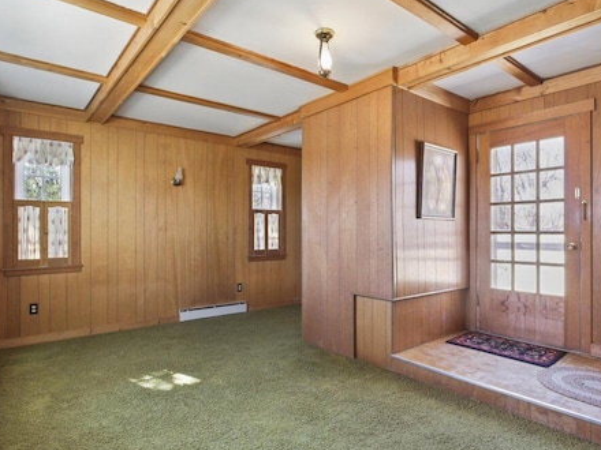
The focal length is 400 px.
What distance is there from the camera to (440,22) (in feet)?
8.01

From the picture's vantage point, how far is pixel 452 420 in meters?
2.33

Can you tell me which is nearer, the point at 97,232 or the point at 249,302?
the point at 97,232

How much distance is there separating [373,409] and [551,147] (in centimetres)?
266

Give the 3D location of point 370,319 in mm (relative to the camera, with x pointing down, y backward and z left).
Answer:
(807, -3368, -604)

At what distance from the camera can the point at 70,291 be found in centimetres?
437

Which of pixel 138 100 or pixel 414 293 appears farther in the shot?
pixel 138 100

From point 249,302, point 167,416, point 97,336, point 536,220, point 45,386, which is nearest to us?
point 167,416

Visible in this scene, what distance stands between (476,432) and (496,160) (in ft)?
8.36

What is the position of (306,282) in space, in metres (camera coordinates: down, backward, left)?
(0.59, -4.02, -0.07)

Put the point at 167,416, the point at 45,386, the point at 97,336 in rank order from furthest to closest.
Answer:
the point at 97,336, the point at 45,386, the point at 167,416

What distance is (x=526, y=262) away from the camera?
354cm

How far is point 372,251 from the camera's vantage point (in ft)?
11.1

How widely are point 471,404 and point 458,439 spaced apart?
48cm

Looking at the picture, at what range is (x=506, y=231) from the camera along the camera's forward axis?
12.1 ft

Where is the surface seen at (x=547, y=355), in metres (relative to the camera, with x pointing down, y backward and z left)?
(1.04, -3.10, -1.97)

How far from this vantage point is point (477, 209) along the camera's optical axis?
389 cm

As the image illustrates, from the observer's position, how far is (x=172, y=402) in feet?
8.69

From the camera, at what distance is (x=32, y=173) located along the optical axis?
4220 millimetres

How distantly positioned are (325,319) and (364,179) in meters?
1.38

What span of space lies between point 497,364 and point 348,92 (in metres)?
2.55

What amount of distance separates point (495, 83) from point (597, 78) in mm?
745

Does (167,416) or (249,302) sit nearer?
(167,416)
